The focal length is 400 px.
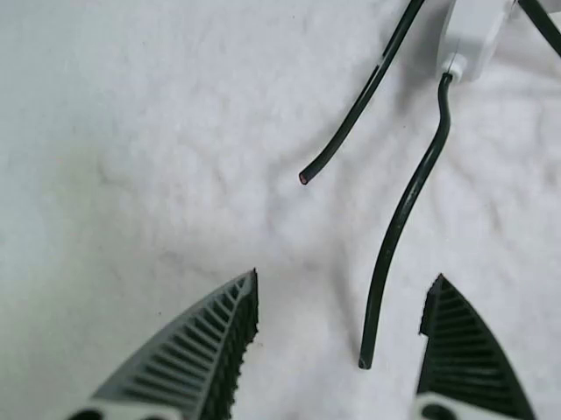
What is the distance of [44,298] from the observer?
0.169 m

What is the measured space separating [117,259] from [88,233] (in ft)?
0.059

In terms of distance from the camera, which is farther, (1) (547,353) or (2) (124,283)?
(2) (124,283)

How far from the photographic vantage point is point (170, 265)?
16.2 centimetres

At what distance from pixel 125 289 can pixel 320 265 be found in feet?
0.263

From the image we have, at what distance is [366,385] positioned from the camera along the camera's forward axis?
0.146m

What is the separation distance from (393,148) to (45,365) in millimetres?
166

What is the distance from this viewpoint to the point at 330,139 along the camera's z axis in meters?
0.159

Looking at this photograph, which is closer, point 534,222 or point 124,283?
point 534,222

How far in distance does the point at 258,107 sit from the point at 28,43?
0.117 m

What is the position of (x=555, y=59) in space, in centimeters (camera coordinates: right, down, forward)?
(10.5, -5.4, 14.8)

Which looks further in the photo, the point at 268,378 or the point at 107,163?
the point at 107,163

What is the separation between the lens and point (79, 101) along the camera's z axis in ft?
0.587

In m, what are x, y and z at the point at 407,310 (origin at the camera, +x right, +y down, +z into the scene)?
(0.050, 0.039, 0.147)

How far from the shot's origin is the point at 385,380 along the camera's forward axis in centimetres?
14.6

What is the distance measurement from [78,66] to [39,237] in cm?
7.8

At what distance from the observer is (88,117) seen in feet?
0.581

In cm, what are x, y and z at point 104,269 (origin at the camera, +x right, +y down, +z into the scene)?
(-7.0, 2.7, 16.7)

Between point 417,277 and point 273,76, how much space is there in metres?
0.098

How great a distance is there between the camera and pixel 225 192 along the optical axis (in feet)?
0.533

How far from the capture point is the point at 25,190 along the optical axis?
17.8 centimetres
